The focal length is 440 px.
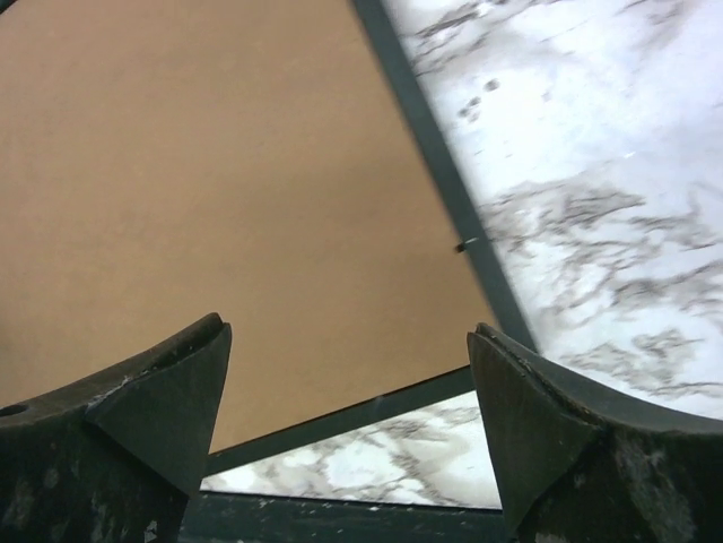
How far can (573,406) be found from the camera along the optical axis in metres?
0.084

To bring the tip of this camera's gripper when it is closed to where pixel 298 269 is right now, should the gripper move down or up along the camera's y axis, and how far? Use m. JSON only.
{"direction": "up", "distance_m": 0.023}

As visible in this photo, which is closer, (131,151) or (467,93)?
(467,93)

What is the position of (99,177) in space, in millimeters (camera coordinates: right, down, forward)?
(-171, -63, 283)

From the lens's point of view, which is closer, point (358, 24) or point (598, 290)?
point (358, 24)

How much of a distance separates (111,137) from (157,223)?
0.194 feet

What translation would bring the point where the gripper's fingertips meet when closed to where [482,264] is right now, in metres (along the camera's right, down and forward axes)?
(0.073, -0.026, 0.104)

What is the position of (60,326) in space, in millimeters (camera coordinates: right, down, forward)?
(-226, 38, 325)

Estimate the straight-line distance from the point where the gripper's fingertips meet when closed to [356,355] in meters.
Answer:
0.138

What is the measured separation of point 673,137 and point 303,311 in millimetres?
226

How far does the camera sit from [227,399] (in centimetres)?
31.3

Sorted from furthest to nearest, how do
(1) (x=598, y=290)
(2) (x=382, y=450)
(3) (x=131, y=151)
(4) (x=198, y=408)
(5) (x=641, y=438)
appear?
(2) (x=382, y=450) → (3) (x=131, y=151) → (1) (x=598, y=290) → (4) (x=198, y=408) → (5) (x=641, y=438)

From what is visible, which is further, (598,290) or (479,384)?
(598,290)

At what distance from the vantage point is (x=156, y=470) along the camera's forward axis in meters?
0.109

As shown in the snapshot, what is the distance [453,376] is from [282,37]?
8.63 inches

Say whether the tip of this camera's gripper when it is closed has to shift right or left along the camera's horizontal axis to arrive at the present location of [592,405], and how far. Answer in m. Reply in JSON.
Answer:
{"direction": "right", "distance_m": 0.048}

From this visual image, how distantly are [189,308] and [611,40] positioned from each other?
0.289 m

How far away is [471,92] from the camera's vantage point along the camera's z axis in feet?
0.766

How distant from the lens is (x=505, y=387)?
0.122m

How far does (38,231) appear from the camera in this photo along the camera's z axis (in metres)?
0.305

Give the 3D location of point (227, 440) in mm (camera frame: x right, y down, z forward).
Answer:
(-102, 122, 326)

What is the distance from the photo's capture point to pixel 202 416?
13.6 centimetres

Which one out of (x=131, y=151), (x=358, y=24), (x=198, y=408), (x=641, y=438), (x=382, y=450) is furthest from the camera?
(x=382, y=450)

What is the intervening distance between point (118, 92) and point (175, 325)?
0.496 feet

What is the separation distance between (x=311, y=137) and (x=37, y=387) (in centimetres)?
29.6

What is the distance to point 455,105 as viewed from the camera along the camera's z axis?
0.237m

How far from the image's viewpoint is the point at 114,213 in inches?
11.37
